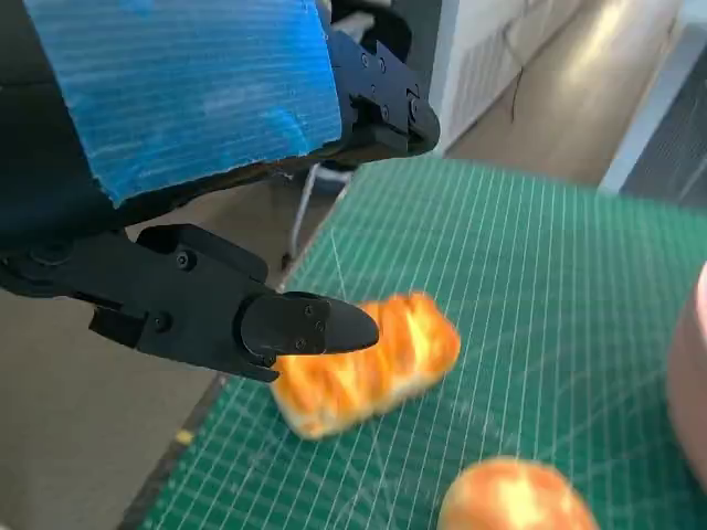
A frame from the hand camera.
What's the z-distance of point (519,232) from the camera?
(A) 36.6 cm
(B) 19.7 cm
(A)
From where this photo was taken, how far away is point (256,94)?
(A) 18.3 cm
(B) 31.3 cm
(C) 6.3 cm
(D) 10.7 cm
(C)
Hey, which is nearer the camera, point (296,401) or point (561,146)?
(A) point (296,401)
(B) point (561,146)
(A)
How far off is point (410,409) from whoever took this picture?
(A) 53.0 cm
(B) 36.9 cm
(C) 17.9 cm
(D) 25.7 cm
(D)
